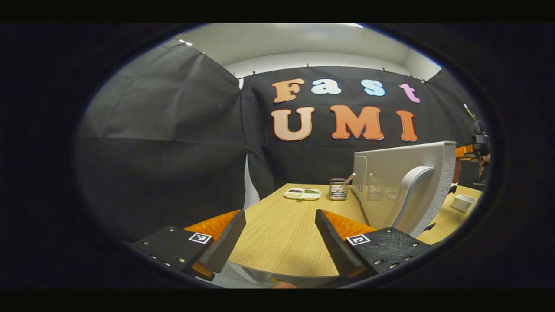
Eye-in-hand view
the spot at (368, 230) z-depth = 83 mm.
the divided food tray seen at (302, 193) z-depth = 614 mm.
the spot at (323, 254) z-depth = 198 mm.
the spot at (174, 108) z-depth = 537 mm.
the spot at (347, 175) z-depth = 890 mm.
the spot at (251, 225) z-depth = 332 mm.
